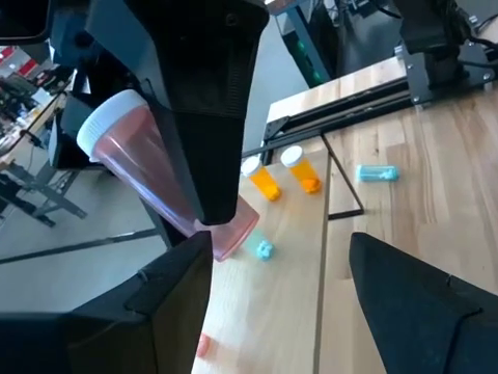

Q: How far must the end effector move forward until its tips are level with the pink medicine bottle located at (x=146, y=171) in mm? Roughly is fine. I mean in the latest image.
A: 12 mm
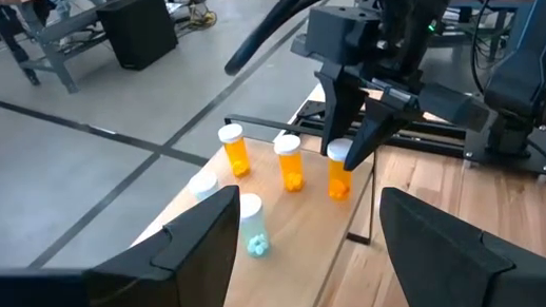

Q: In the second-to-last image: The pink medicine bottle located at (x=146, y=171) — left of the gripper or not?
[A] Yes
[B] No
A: A
